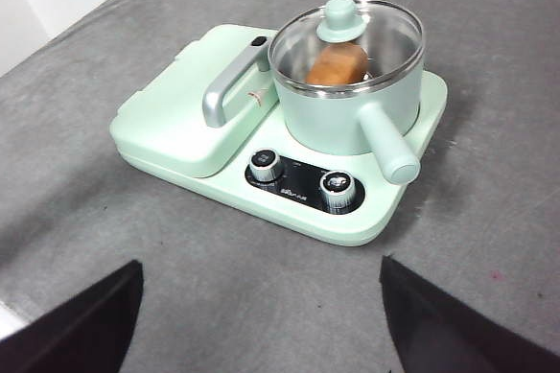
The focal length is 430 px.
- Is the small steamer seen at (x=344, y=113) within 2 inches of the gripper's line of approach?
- no
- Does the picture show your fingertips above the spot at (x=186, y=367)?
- yes
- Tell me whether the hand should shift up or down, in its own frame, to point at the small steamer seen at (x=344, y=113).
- down
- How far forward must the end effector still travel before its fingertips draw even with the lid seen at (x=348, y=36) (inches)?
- 13.3 inches
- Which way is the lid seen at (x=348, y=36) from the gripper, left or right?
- right
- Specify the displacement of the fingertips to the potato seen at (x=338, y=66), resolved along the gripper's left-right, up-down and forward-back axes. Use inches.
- 3.1 inches to the right, then 0.4 inches up, then 13.3 inches forward
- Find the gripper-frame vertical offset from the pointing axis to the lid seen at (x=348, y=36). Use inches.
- 1.6 inches up
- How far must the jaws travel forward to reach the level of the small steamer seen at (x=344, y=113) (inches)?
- 12.0 inches
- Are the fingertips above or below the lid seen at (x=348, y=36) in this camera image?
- below
